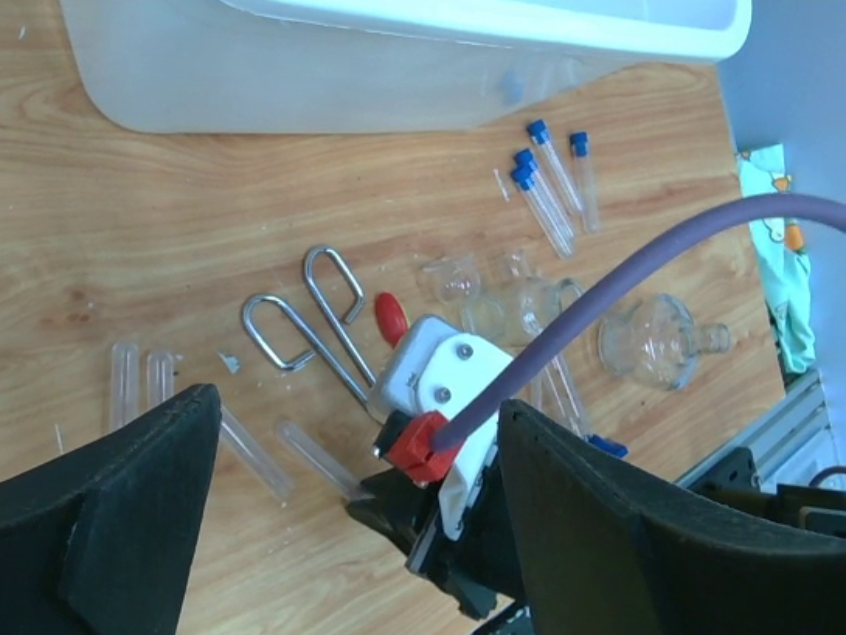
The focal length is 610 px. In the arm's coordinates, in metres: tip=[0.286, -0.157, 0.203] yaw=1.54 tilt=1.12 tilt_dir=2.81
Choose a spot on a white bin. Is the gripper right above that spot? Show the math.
White bin: at (191, 41)
Spot straight below the gripper: (162, 410)
Gap right in the image ≈ -0.029 m (measured in the arm's xy plane; from this camera angle, the point appears right of the landing spot)
Gap up in the image ≈ 0.129 m
Image right, in the arm's axes = (cos(yaw), sin(yaw)) = (cos(1.54), sin(1.54)) = (0.031, 1.000)
Image up, in the arm's axes = (-sin(yaw), cos(yaw)) = (-1.000, 0.031)
Move = gap right × image right + gap up × image up = -0.029 × (0.031, 1.000) + 0.129 × (-1.000, 0.031) = (-0.130, -0.025) m
Goal = tip + move = (0.286, -0.157) + (-0.130, -0.025) = (0.156, -0.182) m
Length of the move = √((-0.130)² + (-0.025)²) = 0.132 m
Lined up (within 0.02 m)? 0.132 ≥ 0.02, so no
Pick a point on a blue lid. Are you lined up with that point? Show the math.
Blue lid: at (578, 138)
Spot straight below the gripper: (162, 410)
Gap right in the image ≈ 0.319 m
Gap up in the image ≈ 0.236 m
Image right, in the arm's axes = (cos(yaw), sin(yaw)) = (cos(1.54), sin(1.54)) = (0.031, 1.000)
Image up, in the arm's axes = (-sin(yaw), cos(yaw)) = (-1.000, 0.031)
Move = gap right × image right + gap up × image up = 0.319 × (0.031, 1.000) + 0.236 × (-1.000, 0.031) = (-0.226, 0.326) m
Goal = tip + move = (0.286, -0.157) + (-0.226, 0.326) = (0.060, 0.169) m
Length of the move = √((-0.226)² + 0.326²) = 0.397 m
Lined up (within 0.02 m)? 0.397 ≥ 0.02, so no
